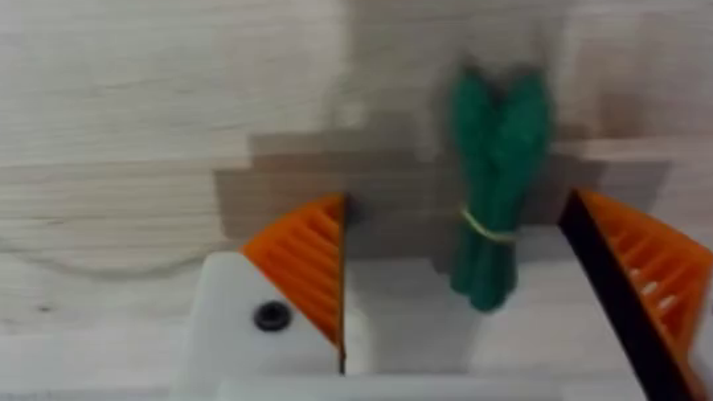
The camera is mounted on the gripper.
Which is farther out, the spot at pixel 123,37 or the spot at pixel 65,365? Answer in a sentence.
Comparing how far the spot at pixel 123,37 and the spot at pixel 65,365 are from the camera, the farther is the spot at pixel 65,365.
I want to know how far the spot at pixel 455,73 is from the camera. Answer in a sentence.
The photo places the spot at pixel 455,73 at a depth of 16 cm.
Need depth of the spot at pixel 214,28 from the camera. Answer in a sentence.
Relative to the camera, the spot at pixel 214,28 sits at a depth of 15 cm.
